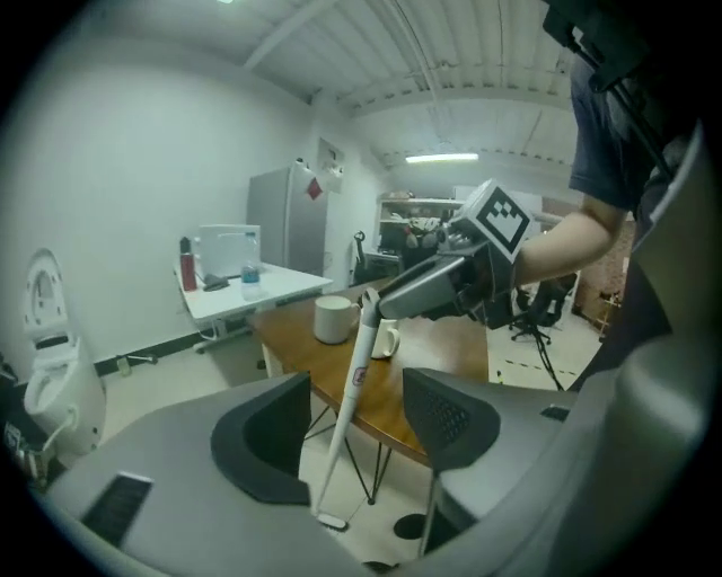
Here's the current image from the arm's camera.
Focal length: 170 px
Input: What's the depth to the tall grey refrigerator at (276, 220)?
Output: ~1179 mm
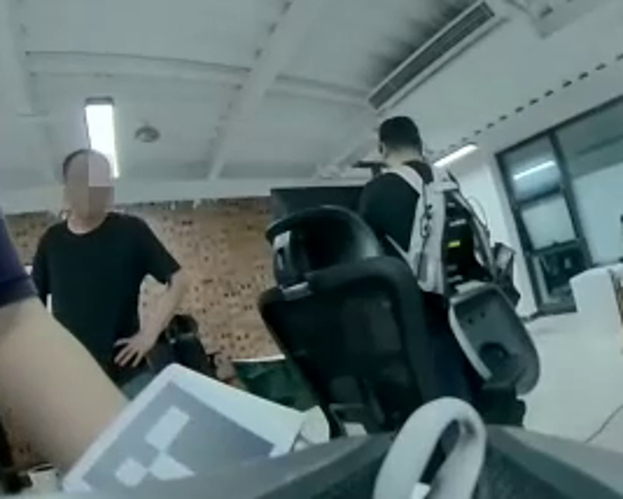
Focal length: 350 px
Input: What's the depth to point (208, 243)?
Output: ~4027 mm
